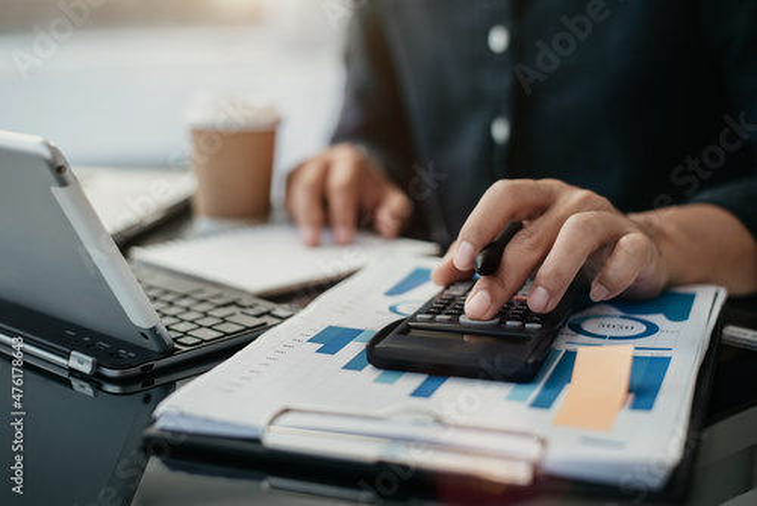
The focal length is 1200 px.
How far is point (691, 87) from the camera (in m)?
1.031
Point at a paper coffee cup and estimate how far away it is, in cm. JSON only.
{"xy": [232, 155], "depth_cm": 98.8}
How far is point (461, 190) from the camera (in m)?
1.187
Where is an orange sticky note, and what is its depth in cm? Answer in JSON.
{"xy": [597, 387], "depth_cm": 56.8}
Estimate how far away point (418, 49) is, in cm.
118.0
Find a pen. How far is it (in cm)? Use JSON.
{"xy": [495, 250], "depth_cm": 66.7}
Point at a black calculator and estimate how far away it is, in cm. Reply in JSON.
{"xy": [471, 338], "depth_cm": 61.0}
